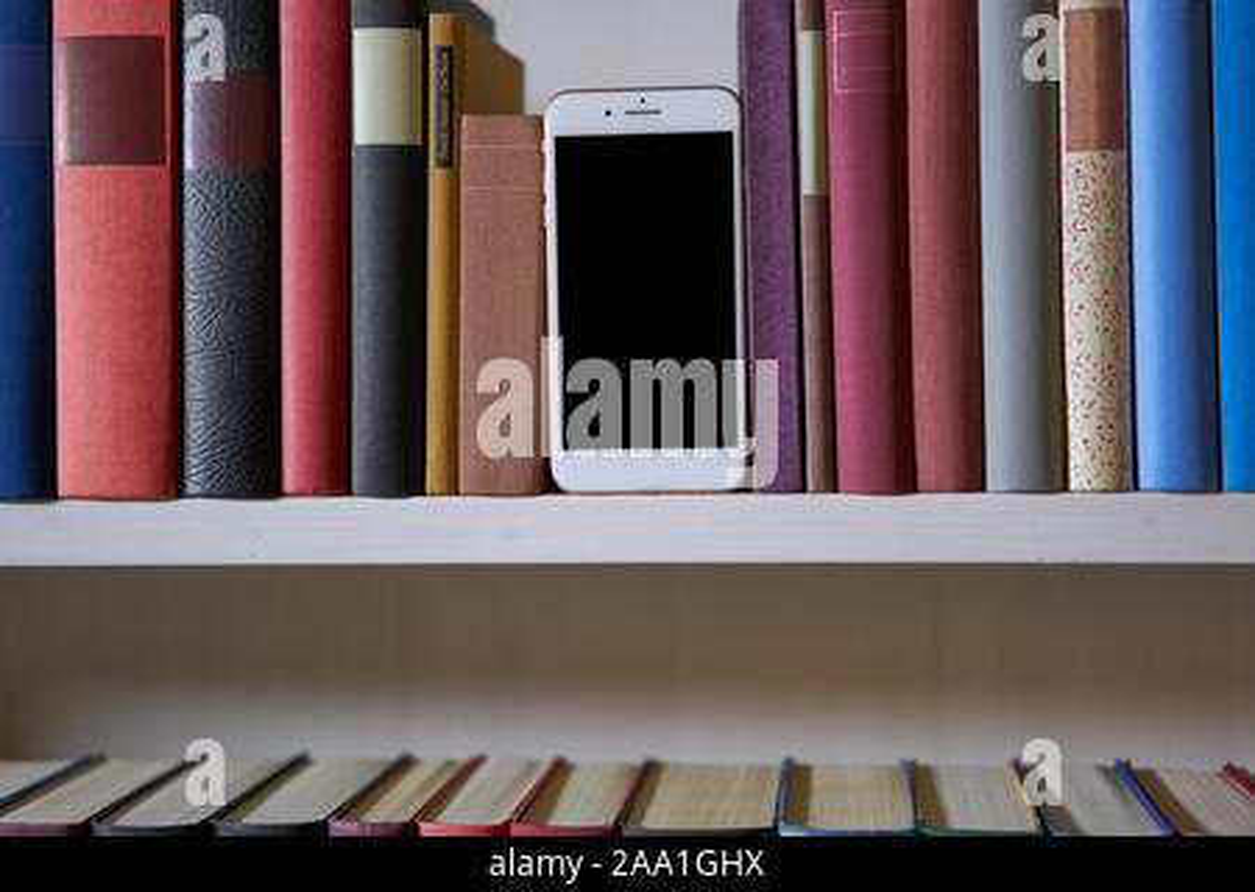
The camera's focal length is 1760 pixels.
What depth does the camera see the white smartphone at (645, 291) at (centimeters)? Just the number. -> 70.0
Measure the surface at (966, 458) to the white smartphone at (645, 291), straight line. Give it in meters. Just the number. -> 0.142
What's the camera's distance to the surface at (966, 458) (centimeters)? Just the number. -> 66.2
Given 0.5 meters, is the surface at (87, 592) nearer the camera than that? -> no
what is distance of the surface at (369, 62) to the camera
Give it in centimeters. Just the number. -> 68.6
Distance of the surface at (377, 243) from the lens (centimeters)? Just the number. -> 68.6
